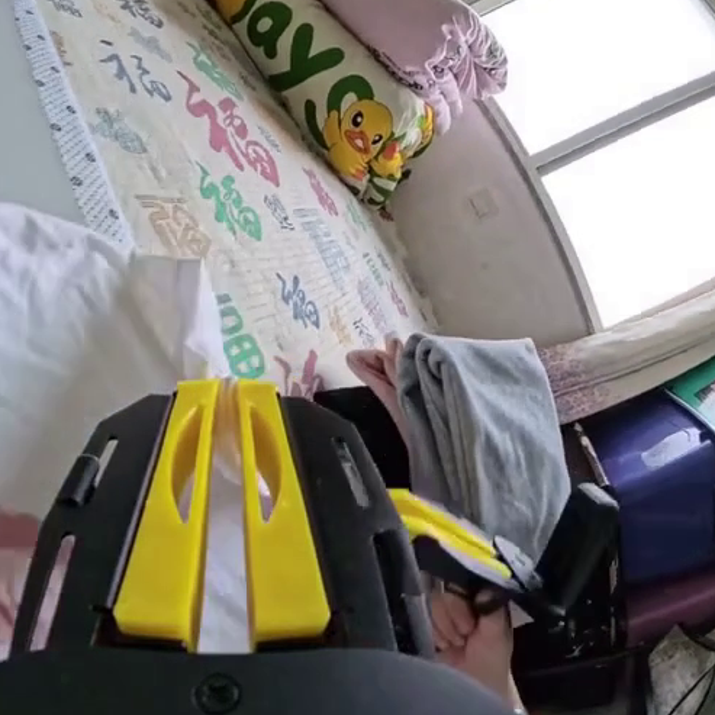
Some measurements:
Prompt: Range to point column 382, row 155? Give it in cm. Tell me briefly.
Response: Maybe 121 centimeters.

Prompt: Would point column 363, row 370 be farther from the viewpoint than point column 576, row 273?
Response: No.

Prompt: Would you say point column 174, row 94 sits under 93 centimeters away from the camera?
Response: Yes.

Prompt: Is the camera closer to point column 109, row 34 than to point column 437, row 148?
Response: Yes.

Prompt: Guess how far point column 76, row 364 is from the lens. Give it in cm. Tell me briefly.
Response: Point column 76, row 364 sits about 23 centimeters away.

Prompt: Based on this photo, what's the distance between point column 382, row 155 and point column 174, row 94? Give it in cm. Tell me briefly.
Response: They're about 78 centimeters apart.

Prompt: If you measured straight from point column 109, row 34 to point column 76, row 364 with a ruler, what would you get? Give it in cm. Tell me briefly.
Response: Around 63 centimeters, point to point.

